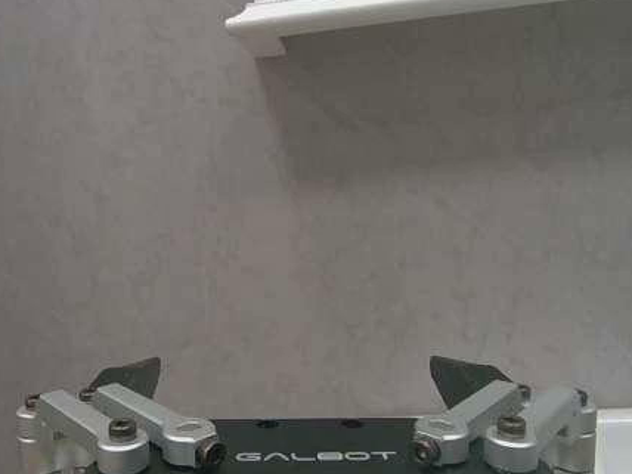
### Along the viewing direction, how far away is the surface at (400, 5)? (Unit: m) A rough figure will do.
0.41m.

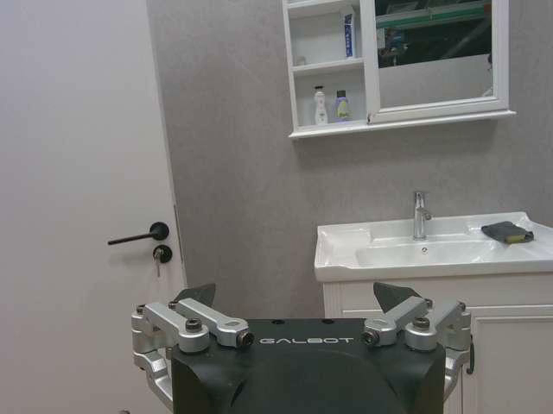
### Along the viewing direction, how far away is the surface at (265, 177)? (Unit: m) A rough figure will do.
1.41m.

